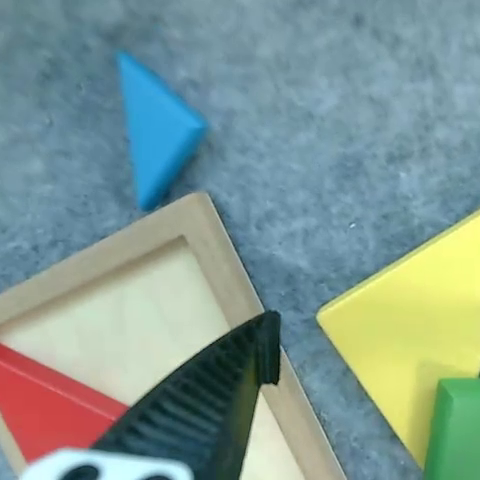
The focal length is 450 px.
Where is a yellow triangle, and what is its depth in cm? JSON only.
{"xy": [412, 327], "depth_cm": 12.8}
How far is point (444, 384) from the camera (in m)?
0.124
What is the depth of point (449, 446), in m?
0.123
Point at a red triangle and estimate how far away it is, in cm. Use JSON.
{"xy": [50, 412], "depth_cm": 16.2}
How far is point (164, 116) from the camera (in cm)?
13.3
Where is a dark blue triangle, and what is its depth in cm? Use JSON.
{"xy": [166, 130], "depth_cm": 13.4}
